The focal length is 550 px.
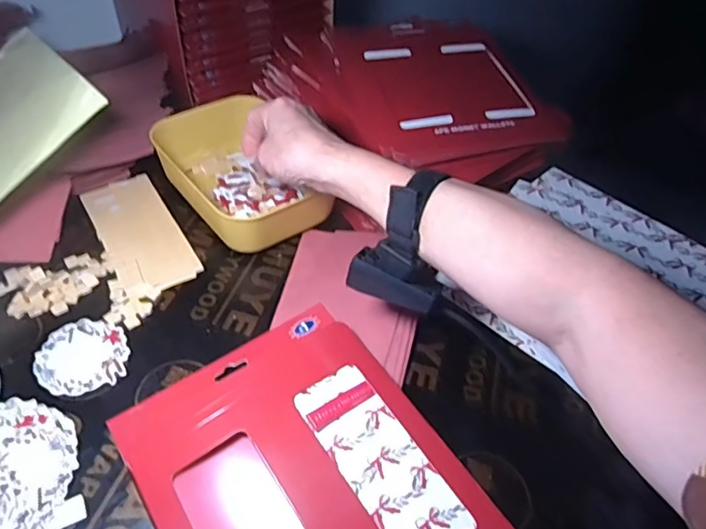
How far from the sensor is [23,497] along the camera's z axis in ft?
1.20

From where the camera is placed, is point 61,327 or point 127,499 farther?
point 61,327

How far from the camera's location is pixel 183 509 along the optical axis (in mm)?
363

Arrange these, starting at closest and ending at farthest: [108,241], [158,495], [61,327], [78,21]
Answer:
1. [158,495]
2. [61,327]
3. [108,241]
4. [78,21]

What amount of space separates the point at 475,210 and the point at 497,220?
0.02 metres

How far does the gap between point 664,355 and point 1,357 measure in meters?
0.47

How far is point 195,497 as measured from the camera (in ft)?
1.21

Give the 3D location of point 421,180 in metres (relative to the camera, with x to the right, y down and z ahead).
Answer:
(0.048, -0.059, 0.384)

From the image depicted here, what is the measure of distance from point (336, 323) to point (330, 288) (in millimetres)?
44

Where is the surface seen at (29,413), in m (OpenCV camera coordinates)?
(-0.243, 0.112, 0.411)

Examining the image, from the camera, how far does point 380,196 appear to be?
0.40m

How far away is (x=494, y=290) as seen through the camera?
34.9 cm

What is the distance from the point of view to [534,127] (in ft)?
1.90

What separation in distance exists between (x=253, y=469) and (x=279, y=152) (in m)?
0.24

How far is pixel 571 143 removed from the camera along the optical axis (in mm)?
863

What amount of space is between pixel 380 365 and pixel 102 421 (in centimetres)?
21.7

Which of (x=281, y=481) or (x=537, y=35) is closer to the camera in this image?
(x=281, y=481)

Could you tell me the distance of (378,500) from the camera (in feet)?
1.22

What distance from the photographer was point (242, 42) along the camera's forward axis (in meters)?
0.66

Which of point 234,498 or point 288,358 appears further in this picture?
point 288,358

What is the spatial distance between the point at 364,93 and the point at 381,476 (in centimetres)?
40.0

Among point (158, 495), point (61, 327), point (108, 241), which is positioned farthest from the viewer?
point (108, 241)

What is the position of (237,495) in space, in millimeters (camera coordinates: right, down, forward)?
(-78, 156, 370)
